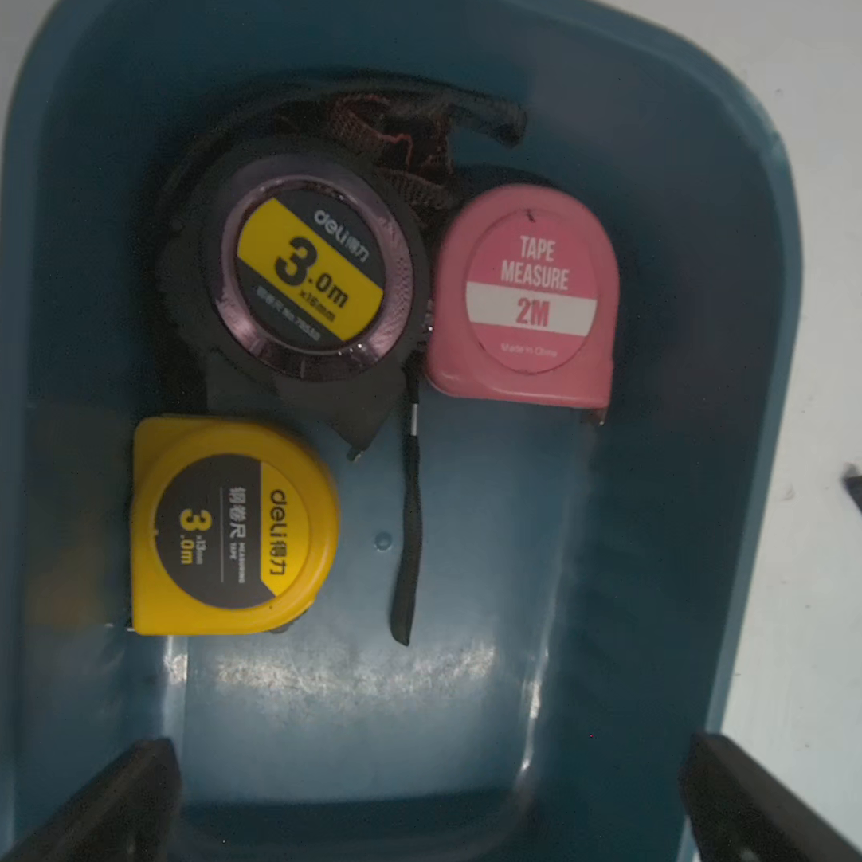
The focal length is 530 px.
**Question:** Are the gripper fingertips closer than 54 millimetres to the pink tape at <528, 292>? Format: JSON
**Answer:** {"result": false}

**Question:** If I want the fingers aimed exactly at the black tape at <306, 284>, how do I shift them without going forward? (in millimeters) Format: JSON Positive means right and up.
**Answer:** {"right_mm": -21, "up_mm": 62}

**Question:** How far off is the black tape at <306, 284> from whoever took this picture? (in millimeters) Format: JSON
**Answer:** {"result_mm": 125}

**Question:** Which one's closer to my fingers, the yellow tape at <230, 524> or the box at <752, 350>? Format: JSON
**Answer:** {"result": "yellow tape"}

